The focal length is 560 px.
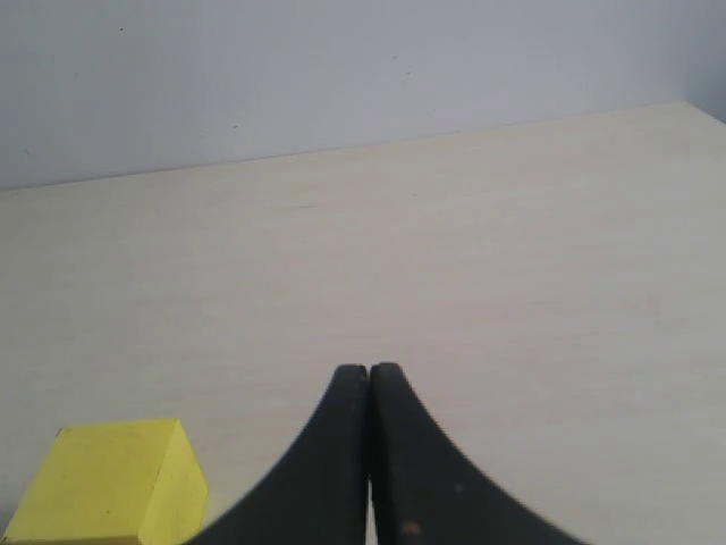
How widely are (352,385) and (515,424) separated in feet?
0.753

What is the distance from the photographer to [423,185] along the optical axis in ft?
1.823

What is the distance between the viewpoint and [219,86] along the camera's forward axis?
0.619m

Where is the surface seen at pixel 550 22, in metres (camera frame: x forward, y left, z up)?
(0.604, -0.202, 0.244)

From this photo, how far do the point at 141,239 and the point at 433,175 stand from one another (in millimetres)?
292

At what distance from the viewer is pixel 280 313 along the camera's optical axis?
0.408 metres

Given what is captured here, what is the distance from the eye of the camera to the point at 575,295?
1.270 ft

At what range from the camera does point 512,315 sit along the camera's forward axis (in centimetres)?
37.8

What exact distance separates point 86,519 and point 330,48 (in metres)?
0.504

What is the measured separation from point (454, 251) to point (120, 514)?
0.986 feet

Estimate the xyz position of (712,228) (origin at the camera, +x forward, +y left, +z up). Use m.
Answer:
(0.437, -0.272, 0.016)

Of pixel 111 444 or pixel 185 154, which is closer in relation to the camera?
pixel 111 444

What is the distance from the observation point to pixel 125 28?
58.4 centimetres

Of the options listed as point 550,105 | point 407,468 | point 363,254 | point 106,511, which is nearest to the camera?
point 407,468

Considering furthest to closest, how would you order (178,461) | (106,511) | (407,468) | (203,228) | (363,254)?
(203,228) → (363,254) → (178,461) → (106,511) → (407,468)

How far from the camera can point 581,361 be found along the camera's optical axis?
0.338m

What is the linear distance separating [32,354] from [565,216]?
426mm

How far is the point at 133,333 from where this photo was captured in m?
0.410

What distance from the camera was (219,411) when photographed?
33.7cm

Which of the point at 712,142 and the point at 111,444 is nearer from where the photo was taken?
the point at 111,444

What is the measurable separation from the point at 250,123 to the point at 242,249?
21.0 cm

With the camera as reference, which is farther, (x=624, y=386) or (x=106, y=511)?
(x=624, y=386)

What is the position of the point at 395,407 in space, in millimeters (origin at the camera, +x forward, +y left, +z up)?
(96, -6, -27)
